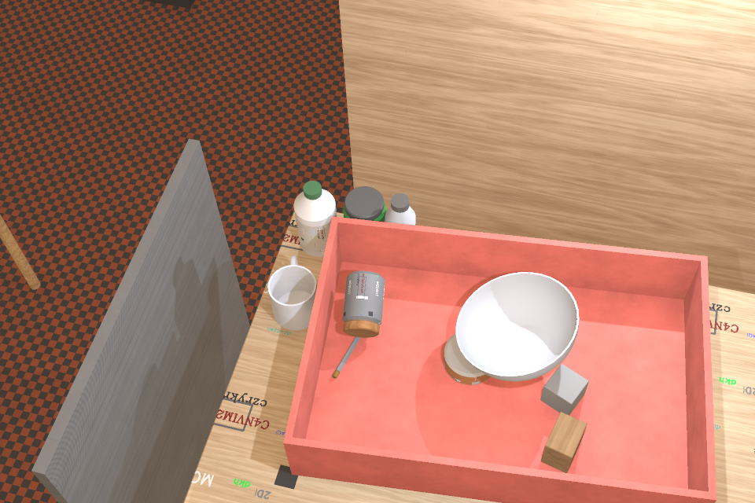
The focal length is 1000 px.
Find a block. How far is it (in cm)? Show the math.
Pixel: (564, 390)
Opposite edges: (552, 407), (575, 372)
Apparent span = √((575 - 552)² + (407 - 372)²) = 42 px
True span ≈ 6.5 cm
Distance = focal length · true span / apparent span = 1000 · 6.5 / 42 = 154.8 cm
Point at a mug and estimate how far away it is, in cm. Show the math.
Pixel: (292, 291)
Opposite edges: (283, 327), (297, 263)
Apparent span = √((297 - 283)² + (327 - 263)²) = 66 px
True span ≈ 10.8 cm
Distance = focal length · true span / apparent span = 1000 · 10.8 / 66 = 163.6 cm
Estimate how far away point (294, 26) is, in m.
3.196
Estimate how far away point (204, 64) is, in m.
3.113
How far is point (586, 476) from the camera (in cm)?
137.4
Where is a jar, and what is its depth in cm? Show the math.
Pixel: (363, 304)
Opposite edges: (360, 337), (366, 271)
Apparent span = √((366 - 360)² + (337 - 271)²) = 66 px
True span ≈ 10.6 cm
Distance = focal length · true span / apparent span = 1000 · 10.6 / 66 = 160.6 cm
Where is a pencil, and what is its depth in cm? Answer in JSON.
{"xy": [346, 357], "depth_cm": 161.1}
